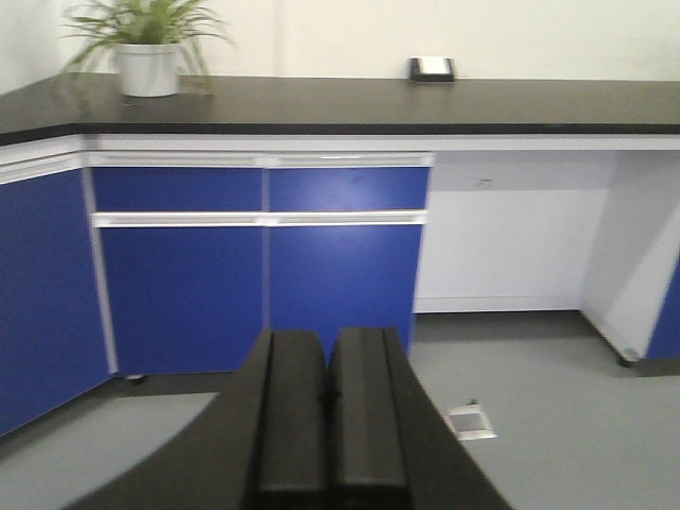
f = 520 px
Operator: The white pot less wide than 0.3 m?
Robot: Yep
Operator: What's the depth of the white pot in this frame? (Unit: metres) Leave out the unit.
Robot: 1.29
